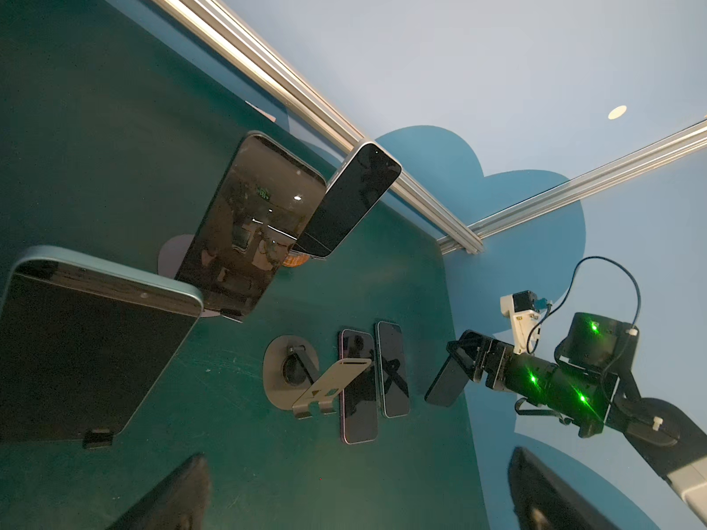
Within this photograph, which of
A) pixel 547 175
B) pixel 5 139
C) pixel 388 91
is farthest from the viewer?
pixel 547 175

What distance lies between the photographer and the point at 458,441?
0.59 meters

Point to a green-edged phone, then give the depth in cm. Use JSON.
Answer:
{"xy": [78, 348], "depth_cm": 14.4}

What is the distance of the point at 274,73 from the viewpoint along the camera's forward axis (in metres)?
0.36

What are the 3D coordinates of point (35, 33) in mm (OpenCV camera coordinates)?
(-270, -184, 276)

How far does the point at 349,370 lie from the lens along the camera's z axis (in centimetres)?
29.4

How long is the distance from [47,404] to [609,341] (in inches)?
19.86

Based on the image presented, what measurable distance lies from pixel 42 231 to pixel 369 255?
1.362 ft

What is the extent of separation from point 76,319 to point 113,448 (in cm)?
14.3

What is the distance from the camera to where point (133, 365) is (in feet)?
0.54

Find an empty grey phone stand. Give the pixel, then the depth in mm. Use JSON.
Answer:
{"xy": [303, 376], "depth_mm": 353}

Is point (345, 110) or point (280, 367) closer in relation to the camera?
point (280, 367)

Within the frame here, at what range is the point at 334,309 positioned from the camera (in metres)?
0.44

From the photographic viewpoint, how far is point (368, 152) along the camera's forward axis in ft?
0.96

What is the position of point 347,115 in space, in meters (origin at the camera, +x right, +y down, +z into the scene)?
(-0.010, -0.211, 0.475)

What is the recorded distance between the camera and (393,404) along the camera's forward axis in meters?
0.46

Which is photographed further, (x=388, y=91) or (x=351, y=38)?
(x=388, y=91)

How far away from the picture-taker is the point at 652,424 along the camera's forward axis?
0.958ft

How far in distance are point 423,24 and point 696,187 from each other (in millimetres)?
587
